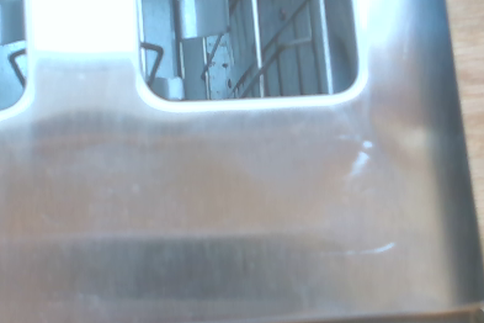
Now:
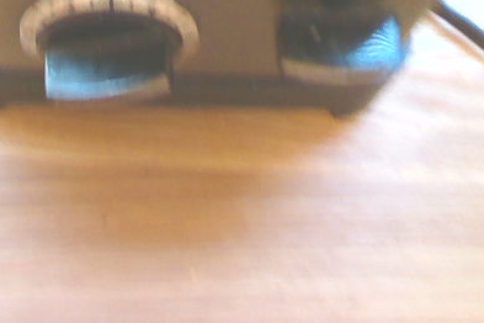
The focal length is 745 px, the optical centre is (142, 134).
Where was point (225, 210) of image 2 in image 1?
out of view
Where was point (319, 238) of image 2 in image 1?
out of view
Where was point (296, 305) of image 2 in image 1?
out of view
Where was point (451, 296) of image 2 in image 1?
out of view
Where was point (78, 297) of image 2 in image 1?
out of view
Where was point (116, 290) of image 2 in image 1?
out of view
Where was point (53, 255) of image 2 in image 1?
out of view
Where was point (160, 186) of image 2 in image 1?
out of view
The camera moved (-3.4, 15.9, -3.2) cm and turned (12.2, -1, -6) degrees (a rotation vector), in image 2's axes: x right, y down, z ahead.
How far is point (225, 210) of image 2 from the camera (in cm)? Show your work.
Same point in image 1: out of view, so can't triangulate
Depth by eye ≈ 27.7 cm
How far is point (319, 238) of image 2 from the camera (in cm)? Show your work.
Same point in image 1: out of view, so can't triangulate
Depth by eye ≈ 27.6 cm
